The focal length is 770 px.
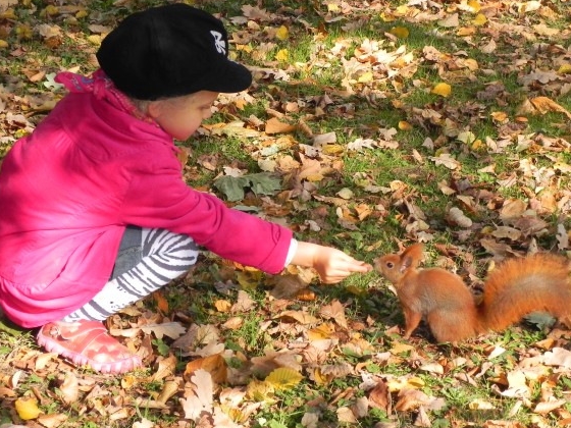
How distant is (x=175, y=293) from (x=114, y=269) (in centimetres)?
55

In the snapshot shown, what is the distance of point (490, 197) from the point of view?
4.12 m

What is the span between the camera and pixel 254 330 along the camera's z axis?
3222 millimetres

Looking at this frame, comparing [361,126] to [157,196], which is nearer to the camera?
[157,196]

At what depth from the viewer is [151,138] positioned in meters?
2.61

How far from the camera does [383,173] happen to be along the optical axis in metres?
4.35

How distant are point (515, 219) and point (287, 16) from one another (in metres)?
3.02

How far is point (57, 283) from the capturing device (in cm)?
278

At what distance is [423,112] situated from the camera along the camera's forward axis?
4.85 meters

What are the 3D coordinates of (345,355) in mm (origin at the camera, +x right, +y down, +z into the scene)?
(240, 568, 3102)

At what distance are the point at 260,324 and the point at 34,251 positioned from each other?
1009 millimetres

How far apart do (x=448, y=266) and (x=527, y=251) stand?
15.9 inches

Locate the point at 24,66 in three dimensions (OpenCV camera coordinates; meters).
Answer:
(-1.77, -1.00, 5.22)

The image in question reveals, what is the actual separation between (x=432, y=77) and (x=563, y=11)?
170 centimetres

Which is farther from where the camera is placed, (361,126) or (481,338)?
(361,126)

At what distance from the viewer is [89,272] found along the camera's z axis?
2816 millimetres

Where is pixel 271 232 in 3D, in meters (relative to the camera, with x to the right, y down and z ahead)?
(-0.05, 0.07, 2.87)

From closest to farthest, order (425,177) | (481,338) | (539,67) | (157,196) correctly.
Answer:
(157,196) → (481,338) → (425,177) → (539,67)

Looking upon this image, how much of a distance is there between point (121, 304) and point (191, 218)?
1.81 ft

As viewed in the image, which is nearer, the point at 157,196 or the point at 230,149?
the point at 157,196

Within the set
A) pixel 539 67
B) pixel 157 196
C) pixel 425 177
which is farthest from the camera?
pixel 539 67

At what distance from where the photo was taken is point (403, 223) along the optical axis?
391 cm

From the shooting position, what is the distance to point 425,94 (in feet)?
16.8
